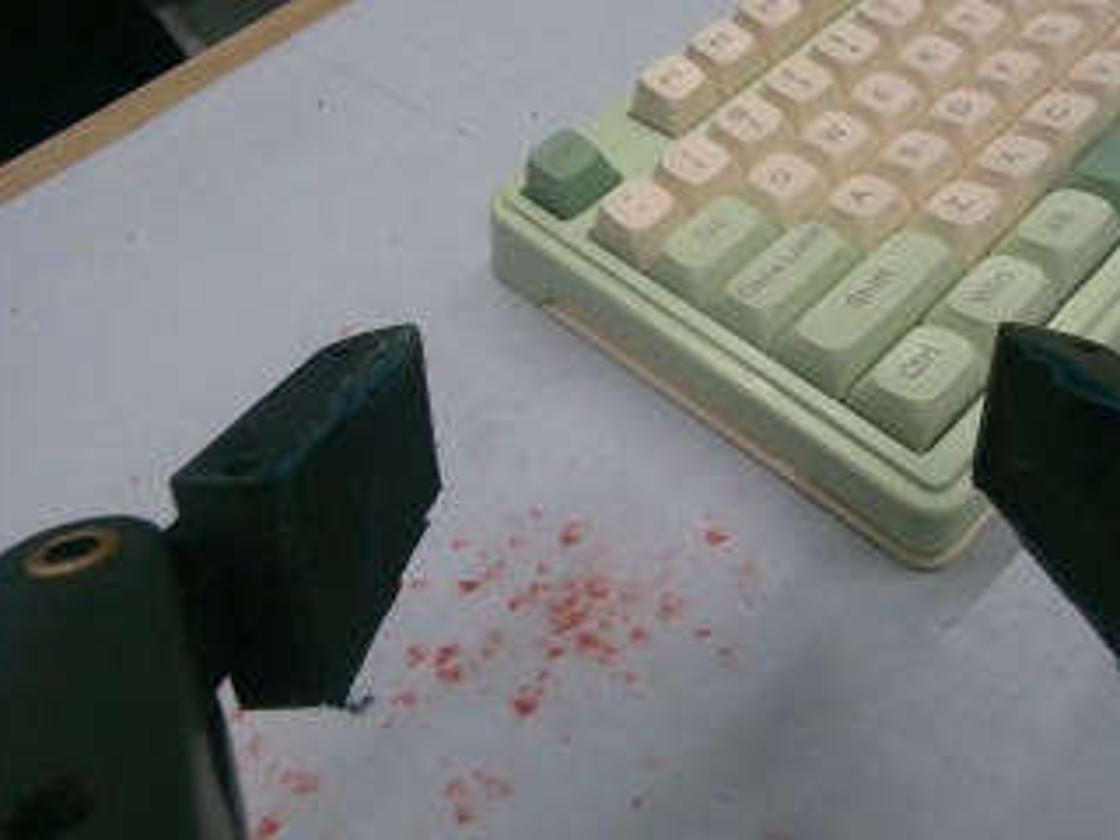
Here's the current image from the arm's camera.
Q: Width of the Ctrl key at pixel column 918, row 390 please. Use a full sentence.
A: The estimated width of the Ctrl key at pixel column 918, row 390 is 1 inch.
